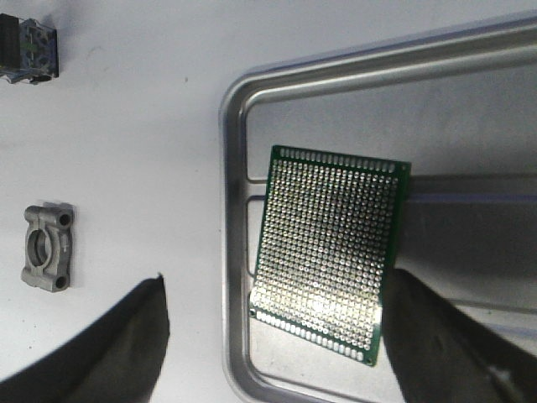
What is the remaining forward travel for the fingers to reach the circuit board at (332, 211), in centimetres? 5.8 centimetres
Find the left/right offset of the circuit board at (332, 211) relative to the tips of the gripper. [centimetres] right by 2.4 centimetres
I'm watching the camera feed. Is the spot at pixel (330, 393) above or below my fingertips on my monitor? below
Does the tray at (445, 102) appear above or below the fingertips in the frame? above
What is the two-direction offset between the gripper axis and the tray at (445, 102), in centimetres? right by 6.0 centimetres and up by 4.9 centimetres
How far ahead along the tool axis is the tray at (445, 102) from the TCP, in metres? 0.052 metres
